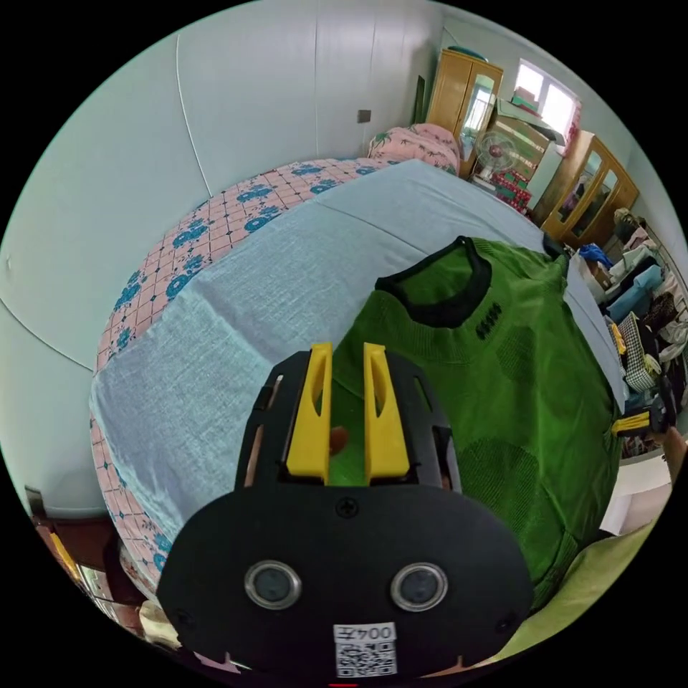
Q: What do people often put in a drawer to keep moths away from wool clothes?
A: Cedar, lavender or mothballs
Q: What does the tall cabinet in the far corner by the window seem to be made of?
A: It seems to be made of wood, with a mirror or glass panel in its door.
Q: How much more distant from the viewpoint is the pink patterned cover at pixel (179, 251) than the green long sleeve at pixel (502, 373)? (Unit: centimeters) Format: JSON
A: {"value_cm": 7.2}
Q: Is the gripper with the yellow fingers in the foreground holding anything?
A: No, nothing is gripped
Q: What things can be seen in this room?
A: There is a bed with patterned and plain covers, a green top, a fan, wooden cabinets, a window, boxes and a pile of clothes.
